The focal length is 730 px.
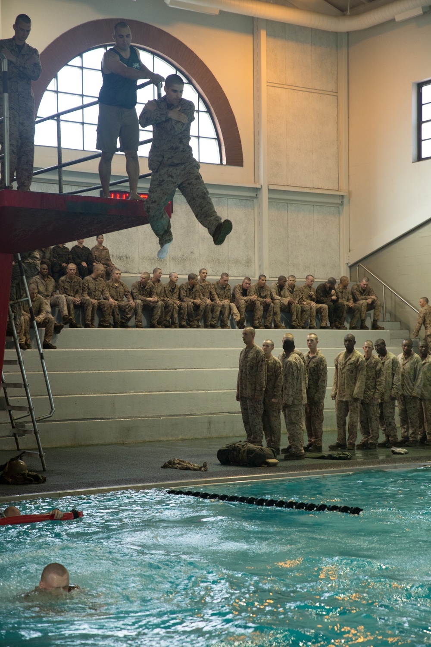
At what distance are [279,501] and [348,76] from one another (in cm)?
1666

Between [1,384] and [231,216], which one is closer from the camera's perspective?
[1,384]

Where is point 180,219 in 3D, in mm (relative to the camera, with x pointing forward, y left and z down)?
(19406, 921, -2751)

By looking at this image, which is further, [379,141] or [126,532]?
[379,141]

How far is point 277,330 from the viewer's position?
16.5m

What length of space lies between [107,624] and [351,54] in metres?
19.9

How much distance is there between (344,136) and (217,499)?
15741mm

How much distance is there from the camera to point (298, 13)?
19.7 meters

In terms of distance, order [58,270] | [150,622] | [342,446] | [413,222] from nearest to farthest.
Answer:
1. [150,622]
2. [342,446]
3. [58,270]
4. [413,222]

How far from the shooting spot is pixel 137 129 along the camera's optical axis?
677 cm

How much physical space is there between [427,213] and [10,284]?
13.6 metres

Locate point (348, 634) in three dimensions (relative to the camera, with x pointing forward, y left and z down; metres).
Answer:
(4.53, -0.82, 1.93)

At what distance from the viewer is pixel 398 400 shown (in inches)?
509

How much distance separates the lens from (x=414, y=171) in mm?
19562

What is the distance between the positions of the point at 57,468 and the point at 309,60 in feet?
50.6

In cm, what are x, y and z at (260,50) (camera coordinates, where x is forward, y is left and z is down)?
(2017, -125, -753)

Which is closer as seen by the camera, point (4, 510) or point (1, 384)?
point (4, 510)

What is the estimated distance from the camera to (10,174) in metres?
6.94

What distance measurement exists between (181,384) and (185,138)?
8837 millimetres

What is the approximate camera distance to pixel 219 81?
1983 cm

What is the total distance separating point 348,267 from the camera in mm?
21562

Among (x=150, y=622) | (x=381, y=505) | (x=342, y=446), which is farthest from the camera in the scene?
(x=342, y=446)

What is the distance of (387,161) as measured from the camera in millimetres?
20328
